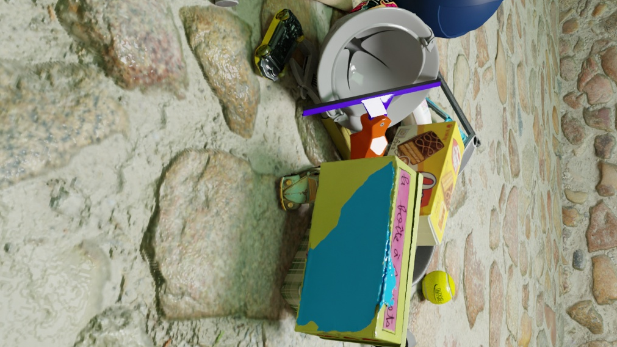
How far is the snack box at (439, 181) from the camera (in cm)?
89.8
